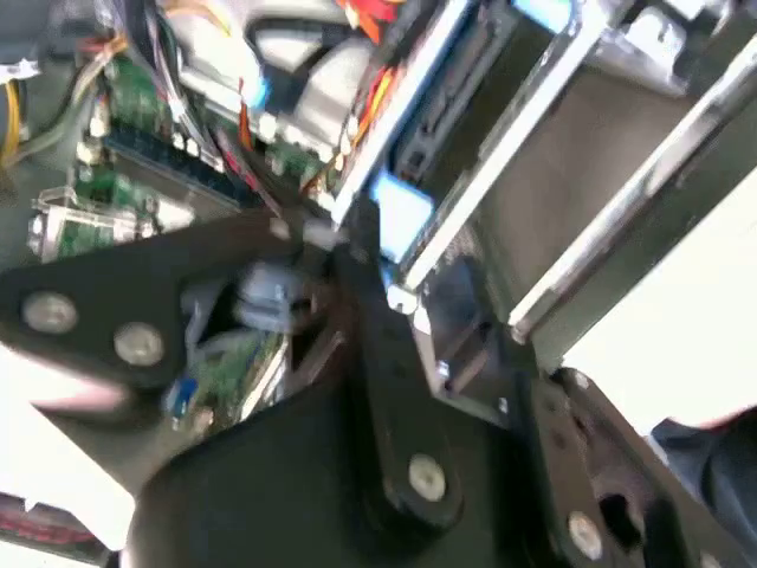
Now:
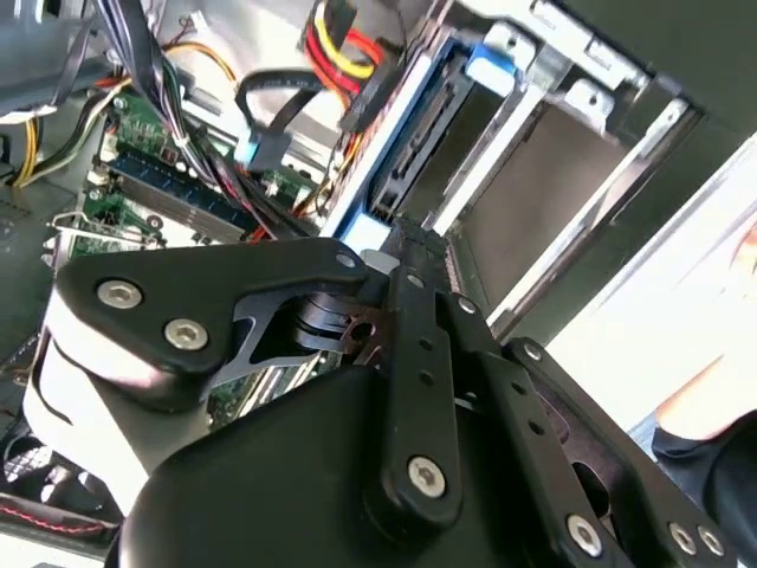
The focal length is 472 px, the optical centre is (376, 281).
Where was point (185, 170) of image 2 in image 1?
[183, 148]
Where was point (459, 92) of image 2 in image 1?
[502, 32]
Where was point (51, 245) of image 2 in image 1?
[37, 231]
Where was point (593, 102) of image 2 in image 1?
[660, 38]
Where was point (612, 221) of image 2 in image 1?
[679, 183]
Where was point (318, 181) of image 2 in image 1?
[327, 160]
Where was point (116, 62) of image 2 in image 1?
[107, 23]
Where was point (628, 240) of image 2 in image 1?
[695, 205]
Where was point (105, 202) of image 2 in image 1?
[97, 184]
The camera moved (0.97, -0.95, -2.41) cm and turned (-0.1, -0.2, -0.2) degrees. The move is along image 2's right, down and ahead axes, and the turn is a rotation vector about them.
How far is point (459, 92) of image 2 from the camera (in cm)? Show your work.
Same point in image 1: (502, 32)
Lens distortion: small
With the camera's turn undone = (502, 32) rotated by (0.1, 0.2, 0.2) degrees = (505, 31)
Disparity in y = 31 - 92 = -61 px
Pixels from centre = 31 - 281 = -250 px
Depth = (focal length * move down - pixels from centre * move ahead) / disparity = (472 * (-0.95) - (-250) * (-2.41)) / (-61) = (-448.4 - 602.5) / (-61) = -1050.9 / (-61) = 17.2 cm
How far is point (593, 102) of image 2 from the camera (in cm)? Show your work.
Same point in image 1: (660, 38)
Lens distortion: small
With the camera's turn undone = (660, 38) rotated by (0.1, 0.2, 0.2) degrees = (663, 37)
Disparity in x = 663 - 593 = 70 px
Pixels from centre = 663 - 376 = 287 px
Depth = (focal length * move right - pixels from centre * move ahead) / disparity = (472 * 0.97 - 287 * (-2.41)) / 70 = (457.84 - (-691.67)) / 70 = 1149.51 / 70 = 16.4 cm
